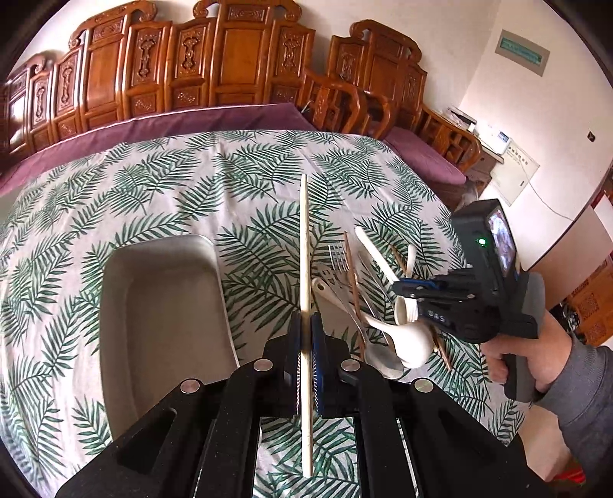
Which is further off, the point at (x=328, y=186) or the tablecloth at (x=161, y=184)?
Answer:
the point at (x=328, y=186)
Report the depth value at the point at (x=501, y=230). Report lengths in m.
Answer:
about 0.145 m
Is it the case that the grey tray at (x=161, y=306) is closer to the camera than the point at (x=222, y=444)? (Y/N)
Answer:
N
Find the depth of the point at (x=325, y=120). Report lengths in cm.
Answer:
about 82.0 cm
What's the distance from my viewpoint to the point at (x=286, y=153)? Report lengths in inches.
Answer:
about 18.1 in
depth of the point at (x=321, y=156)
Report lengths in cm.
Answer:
about 48.5 cm
